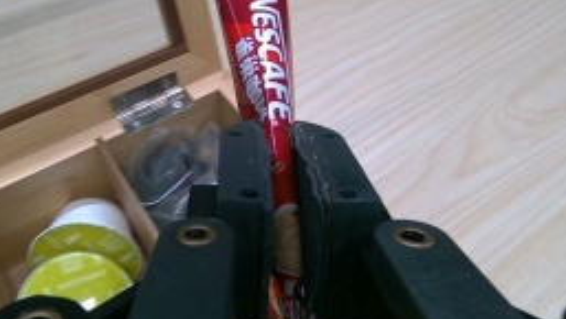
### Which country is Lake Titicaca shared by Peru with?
Bolivia

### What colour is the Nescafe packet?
The Nescafe packet is mainly red.

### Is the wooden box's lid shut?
No, it's open.

### Between the surface at <58, 38> and the surface at <58, 146>, which is nearer the lens?
It's the surface at <58, 146>.

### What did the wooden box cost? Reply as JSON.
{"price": null, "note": "can't tell from the photo"}

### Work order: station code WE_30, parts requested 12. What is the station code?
The station code is WE_30.

### Give me the range from the camera to the surface at <216, 113>.
Approximately 10.2 inches.

### What's the z-distance of the red Nescafe stick seen at <252, 29> from the camera?
It's roughly 4.5 inches from the lens.

